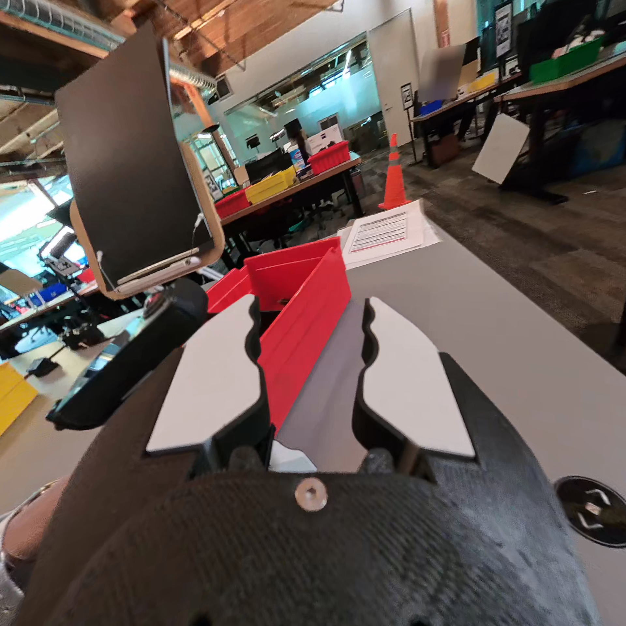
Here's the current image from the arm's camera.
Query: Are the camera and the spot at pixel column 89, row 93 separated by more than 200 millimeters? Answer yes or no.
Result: yes
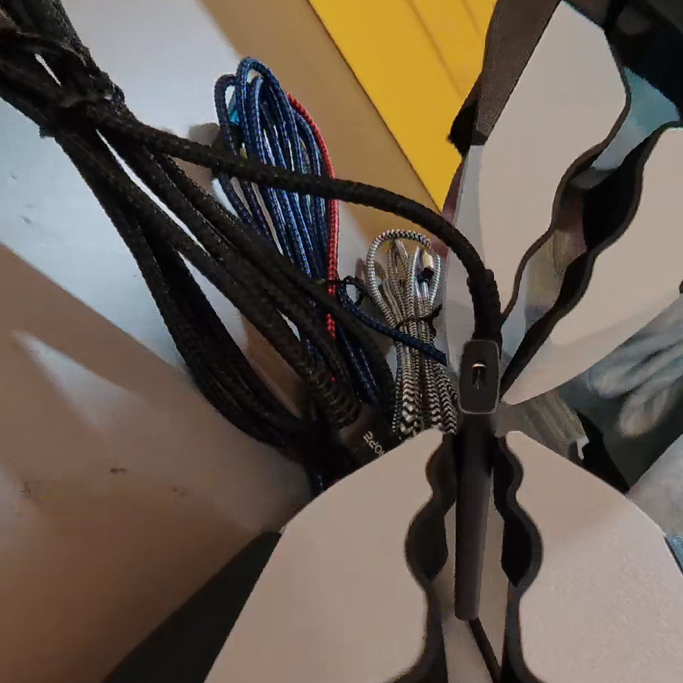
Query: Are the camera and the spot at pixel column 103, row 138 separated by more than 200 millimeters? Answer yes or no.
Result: no
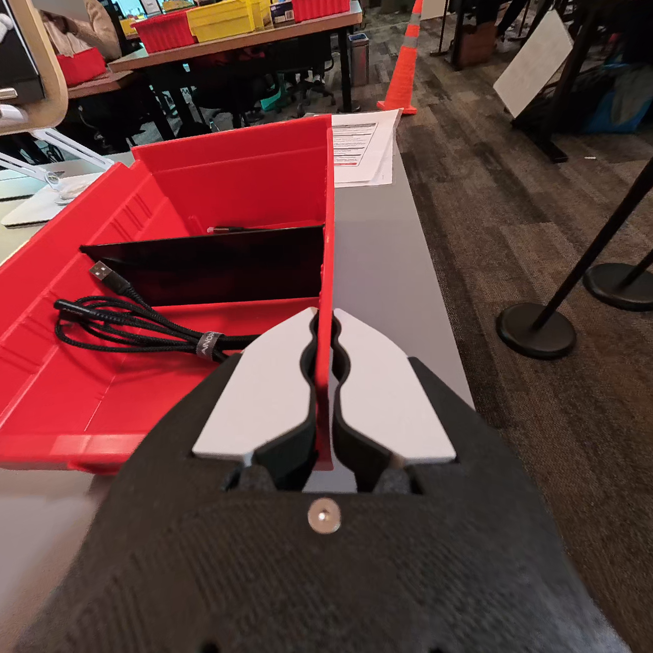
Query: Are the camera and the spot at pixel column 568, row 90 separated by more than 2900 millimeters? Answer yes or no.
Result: no
